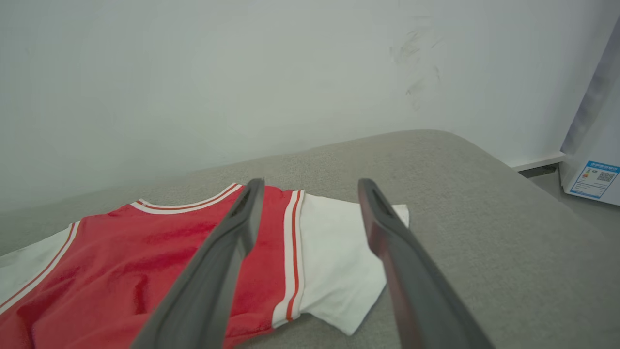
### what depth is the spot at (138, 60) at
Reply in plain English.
The spot at (138, 60) lies at roughly 44.4cm from the camera.

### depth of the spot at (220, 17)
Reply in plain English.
Along the camera's viewing axis, the spot at (220, 17) is 42.7cm out.

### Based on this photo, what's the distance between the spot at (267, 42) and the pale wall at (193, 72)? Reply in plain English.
The distance separating the spot at (267, 42) and the pale wall at (193, 72) is roughly 15.8cm.

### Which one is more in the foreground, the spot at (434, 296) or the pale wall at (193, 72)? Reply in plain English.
Between the spot at (434, 296) and the pale wall at (193, 72), the lens is nearest to the spot at (434, 296).

